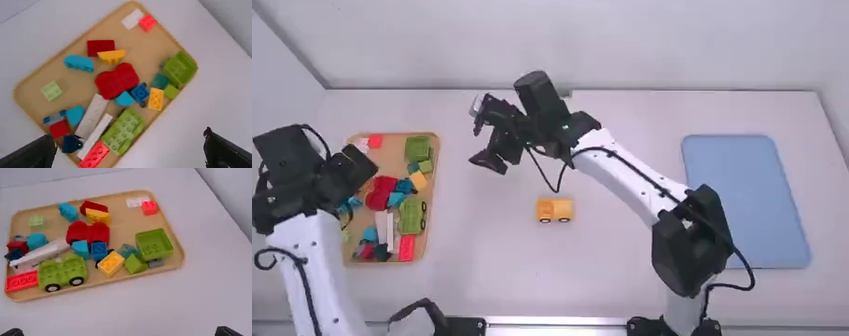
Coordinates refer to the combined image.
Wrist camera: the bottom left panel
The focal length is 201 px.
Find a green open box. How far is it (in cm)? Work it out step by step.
Pixel: (154, 245)
Edge pixels: (138, 249), (169, 239)
Span in pixels = √((169 - 138)² + (249 - 239)²) = 33 px
Actual span ≈ 6.9 cm
Depth = focal length · actual span / span in pixels = 201 · 6.9 / 33 = 42.0 cm
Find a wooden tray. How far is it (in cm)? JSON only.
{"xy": [127, 196], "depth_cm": 55.7}
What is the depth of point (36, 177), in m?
0.61
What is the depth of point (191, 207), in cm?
53.4
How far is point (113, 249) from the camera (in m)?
0.44
